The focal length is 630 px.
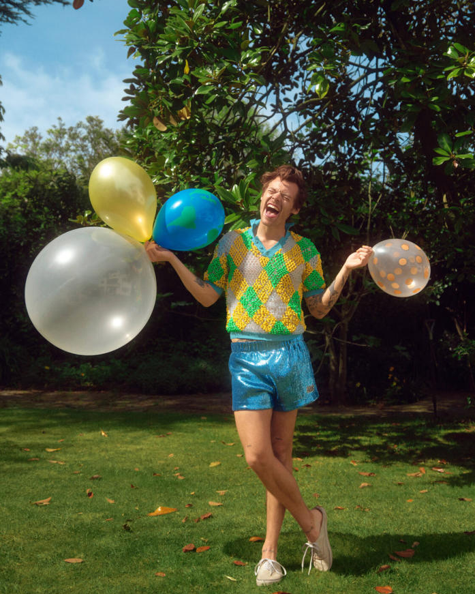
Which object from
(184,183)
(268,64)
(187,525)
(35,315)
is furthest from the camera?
(268,64)

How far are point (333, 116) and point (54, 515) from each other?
4.17 m

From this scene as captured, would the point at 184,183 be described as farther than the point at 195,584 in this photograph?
Yes

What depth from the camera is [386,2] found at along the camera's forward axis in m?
5.13

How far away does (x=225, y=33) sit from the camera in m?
4.15

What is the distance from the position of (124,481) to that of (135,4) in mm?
3756

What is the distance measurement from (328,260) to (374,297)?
3.36 meters

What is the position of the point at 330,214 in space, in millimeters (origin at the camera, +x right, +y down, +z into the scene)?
(819, -729, 5539)

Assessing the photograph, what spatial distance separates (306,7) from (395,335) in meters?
6.07

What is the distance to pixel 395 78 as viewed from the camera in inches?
164

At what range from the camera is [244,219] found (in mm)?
3977

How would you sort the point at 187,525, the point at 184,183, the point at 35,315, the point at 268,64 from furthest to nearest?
the point at 268,64, the point at 184,183, the point at 187,525, the point at 35,315

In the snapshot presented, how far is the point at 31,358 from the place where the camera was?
36.5 ft

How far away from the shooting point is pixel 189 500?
175 inches

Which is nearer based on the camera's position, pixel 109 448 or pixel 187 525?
pixel 187 525

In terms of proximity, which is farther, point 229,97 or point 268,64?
point 268,64

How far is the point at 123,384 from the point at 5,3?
8.95m

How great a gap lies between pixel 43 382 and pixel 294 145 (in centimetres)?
652

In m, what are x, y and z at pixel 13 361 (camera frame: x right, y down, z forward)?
(-3.72, 1.06, 10.80)

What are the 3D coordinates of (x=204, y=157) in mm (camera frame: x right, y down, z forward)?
(-252, -1073, 4853)

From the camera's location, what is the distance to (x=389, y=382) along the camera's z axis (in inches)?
370

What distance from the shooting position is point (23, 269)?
38.9 ft

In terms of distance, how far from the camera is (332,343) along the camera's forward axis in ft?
28.7
